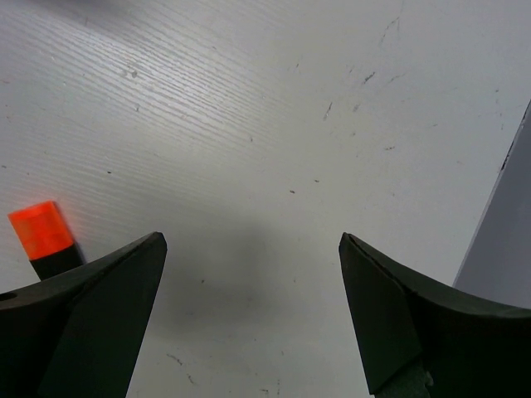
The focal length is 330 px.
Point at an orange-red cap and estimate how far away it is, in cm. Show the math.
Location: (39, 225)
Opposite edges: (30, 206), (53, 253)
Apparent span = √((53 - 30)² + (253 - 206)²) = 52 px
Real span ≈ 3.3 cm
Depth = focal length · real span / apparent span = 330 · 3.3 / 52 = 20.9 cm
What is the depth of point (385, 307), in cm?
9.5
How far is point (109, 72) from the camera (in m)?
0.212
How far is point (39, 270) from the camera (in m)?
0.209
